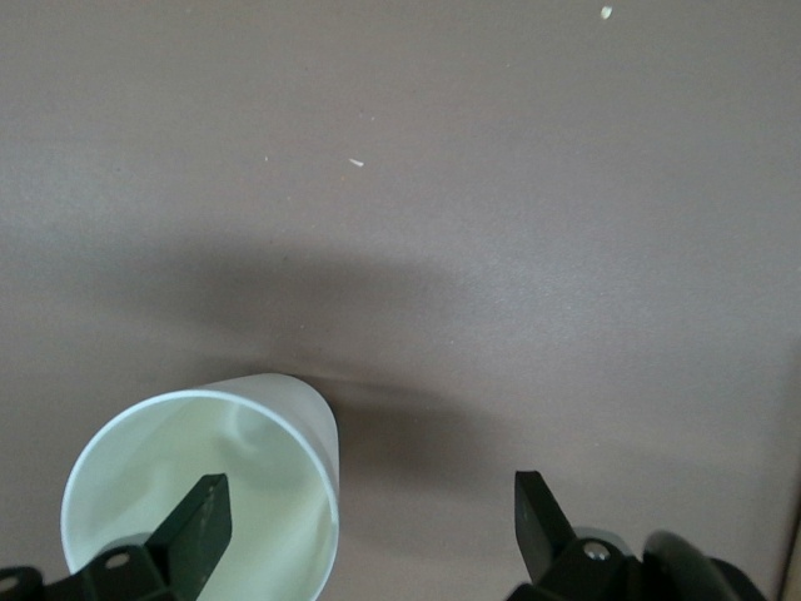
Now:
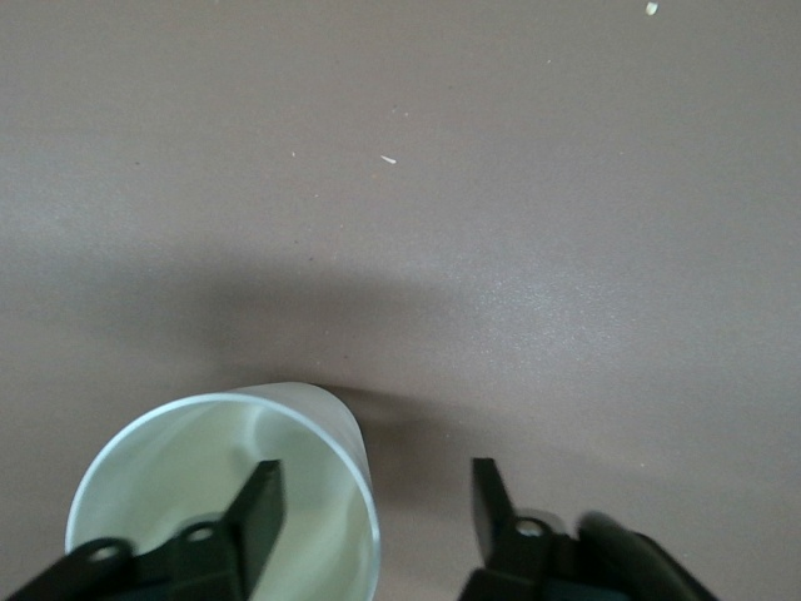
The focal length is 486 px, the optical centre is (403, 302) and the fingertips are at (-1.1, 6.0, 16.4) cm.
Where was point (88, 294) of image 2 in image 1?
[77, 293]
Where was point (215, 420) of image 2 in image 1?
[196, 412]
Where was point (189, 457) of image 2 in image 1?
[173, 445]
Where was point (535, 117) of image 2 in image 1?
[495, 119]
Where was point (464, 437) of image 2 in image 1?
[454, 419]
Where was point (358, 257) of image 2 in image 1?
[329, 255]
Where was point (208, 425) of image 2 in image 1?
[190, 416]
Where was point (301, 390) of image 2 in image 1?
[276, 381]
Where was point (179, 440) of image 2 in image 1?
[162, 430]
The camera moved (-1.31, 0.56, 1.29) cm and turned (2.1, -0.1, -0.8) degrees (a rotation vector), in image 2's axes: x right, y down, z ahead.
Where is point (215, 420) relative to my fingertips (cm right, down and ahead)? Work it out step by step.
In image 1: (196, 412)
Lens distortion: small, but the point shifts too little to triangulate reliably
Estimated depth ≈ 18.8 cm
Right of the camera = (x − centre x) × depth / focal length = (215 − 403) × 18.8 / 486 = -7.3 cm
Down from the camera = (y − centre y) × depth / focal length = (420 − 302) × 18.8 / 486 = 4.6 cm
From the fingertips = (right, down, depth) − fingertips = (-7.3, 4.6, 18.8) − (-1.1, 6.0, 16.4) = (-6.2, -1.4, 2.4) cm
If I closed now, would that point be between the fingertips? no
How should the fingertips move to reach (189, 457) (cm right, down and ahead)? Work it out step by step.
In image 1: (173, 445)
Lens distortion: small
With the camera's turn undone = (173, 445) rotated by (-2.1, 0.1, 0.8) degrees = (169, 461)
Disparity in x = 169 − 189 = -20 px
Pixels from centre = 169 − 403 = -234 px
Depth = (focal length × move right − pixels from centre × move ahead) / disparity = (486 × (-1.31) − (-234) × 1.29) / (-20) = (-636.66 − (-301.86)) / (-20) = -334.8 / (-20) = 16.7 cm
Right of the camera = (x − centre x) × depth / focal length = (189 − 403) × 16.7 / 486 = -7.4 cm
Down from the camera = (y − centre y) × depth / focal length = (457 − 302) × 16.7 / 486 = 5.3 cm
From the fingertips = (right, down, depth) − fingertips = (-7.4, 5.3, 16.7) − (-1.1, 6.0, 16.4) = (-6.3, -0.7, 0.3) cm
If I closed now, would that point be between the fingertips? no
